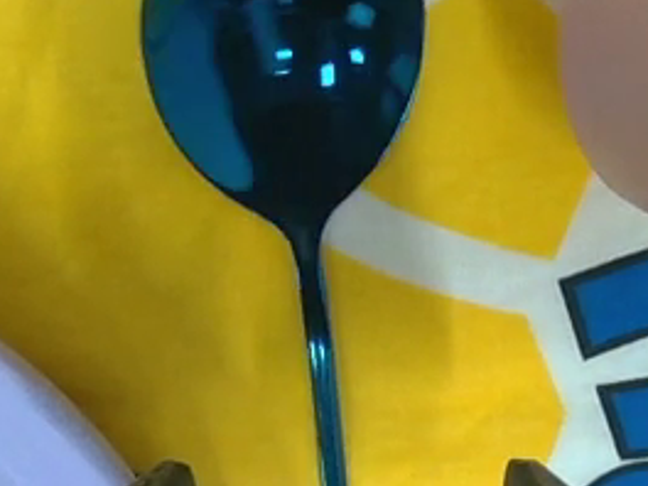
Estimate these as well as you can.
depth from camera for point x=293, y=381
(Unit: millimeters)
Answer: 169 mm
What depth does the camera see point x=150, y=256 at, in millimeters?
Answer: 159 mm
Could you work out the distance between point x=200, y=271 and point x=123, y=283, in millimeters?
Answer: 13 mm
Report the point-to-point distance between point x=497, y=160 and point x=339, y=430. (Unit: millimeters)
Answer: 56 mm
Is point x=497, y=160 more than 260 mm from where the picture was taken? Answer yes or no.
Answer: No
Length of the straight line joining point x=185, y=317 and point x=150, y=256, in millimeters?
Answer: 12 mm
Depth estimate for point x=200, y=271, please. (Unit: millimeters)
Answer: 160 mm
